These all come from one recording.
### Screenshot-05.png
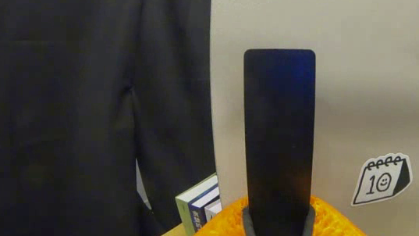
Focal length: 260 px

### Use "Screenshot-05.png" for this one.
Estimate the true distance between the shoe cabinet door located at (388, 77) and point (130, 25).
Best guess: 33.8 inches.

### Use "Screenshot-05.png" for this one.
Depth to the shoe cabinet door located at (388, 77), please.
Its depth is about 5.0 inches.

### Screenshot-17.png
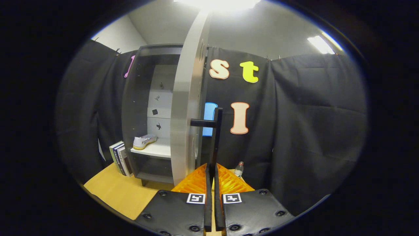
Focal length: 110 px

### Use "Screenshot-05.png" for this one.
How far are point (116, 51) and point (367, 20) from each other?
Estimated: 31.9 inches.

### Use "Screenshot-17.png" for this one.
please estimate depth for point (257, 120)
Approximately 20.3 inches.

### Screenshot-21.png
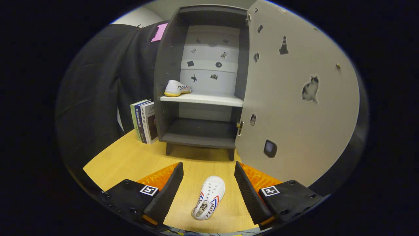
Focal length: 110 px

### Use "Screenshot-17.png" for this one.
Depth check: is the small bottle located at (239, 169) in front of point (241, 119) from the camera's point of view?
yes

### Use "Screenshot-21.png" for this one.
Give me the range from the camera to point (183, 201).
Roughly 6.9 inches from the viewpoint.

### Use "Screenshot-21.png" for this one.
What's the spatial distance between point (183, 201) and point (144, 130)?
About 11.9 inches apart.

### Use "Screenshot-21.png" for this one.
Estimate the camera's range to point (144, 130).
Its depth is about 13.3 inches.

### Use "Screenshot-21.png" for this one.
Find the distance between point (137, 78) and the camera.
It's about 19.4 inches away.

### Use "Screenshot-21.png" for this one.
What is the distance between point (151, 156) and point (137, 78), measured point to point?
It comes to 21.7 inches.

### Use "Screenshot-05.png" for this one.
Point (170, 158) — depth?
It's 32.8 inches away.

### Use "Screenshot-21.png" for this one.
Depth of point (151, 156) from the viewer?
Somewhere near 11.7 inches.

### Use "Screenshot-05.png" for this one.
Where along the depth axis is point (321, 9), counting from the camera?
Depth: 5.2 inches.

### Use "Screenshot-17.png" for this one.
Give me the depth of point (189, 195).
Looks like 2.3 inches.

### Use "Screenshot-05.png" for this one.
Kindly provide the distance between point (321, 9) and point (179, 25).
Roughly 27.8 inches in a straight line.

